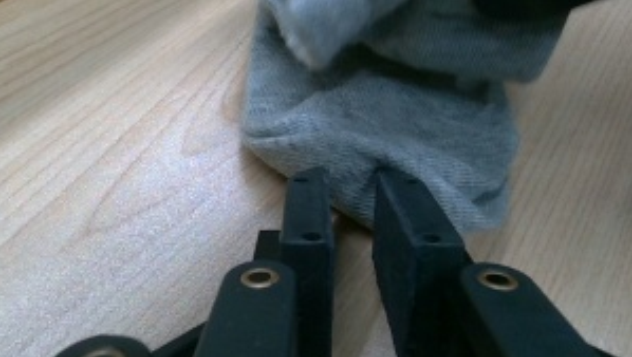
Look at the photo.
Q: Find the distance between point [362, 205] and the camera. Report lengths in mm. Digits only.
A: 103
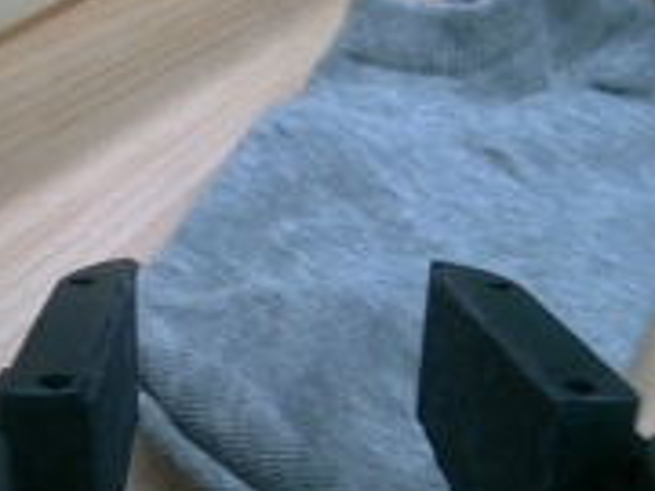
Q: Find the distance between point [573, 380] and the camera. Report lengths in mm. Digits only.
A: 74
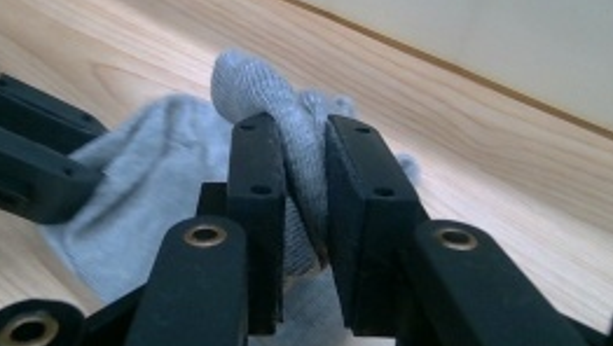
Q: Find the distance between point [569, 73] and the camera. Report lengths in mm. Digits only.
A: 177
